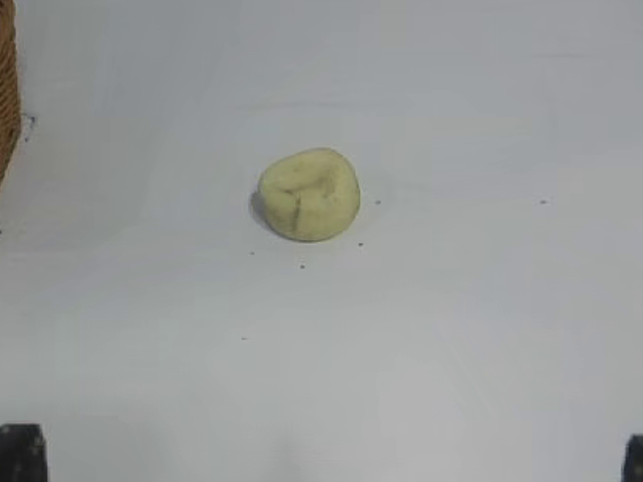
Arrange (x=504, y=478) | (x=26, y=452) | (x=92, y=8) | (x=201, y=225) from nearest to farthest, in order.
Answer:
1. (x=26, y=452)
2. (x=504, y=478)
3. (x=201, y=225)
4. (x=92, y=8)

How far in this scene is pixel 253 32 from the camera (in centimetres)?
69.9

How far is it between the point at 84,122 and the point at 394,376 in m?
0.330

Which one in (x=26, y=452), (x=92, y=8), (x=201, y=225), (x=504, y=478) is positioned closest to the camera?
(x=26, y=452)

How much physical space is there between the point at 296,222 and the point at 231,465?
158mm

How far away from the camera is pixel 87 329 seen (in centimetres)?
46.9

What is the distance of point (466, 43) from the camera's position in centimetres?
66.1

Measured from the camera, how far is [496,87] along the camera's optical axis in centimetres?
61.4

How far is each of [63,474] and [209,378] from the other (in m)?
0.086

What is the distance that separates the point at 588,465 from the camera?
383 mm

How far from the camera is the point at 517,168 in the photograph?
0.544 m

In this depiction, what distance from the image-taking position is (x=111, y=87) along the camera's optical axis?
65.1cm

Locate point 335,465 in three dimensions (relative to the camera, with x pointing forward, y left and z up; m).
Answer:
(0.393, -0.007, -0.110)

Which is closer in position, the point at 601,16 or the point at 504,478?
the point at 504,478

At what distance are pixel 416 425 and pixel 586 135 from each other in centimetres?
26.8

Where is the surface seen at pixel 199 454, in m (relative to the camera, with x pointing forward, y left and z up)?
(0.403, 0.061, -0.107)

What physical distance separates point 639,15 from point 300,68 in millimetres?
282

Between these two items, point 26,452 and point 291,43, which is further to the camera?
point 291,43

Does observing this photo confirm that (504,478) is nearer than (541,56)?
Yes

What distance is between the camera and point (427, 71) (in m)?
0.636

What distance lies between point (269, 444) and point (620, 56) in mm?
422

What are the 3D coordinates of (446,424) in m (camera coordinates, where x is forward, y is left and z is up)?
(0.405, -0.063, -0.093)

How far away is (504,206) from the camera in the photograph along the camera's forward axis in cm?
51.8
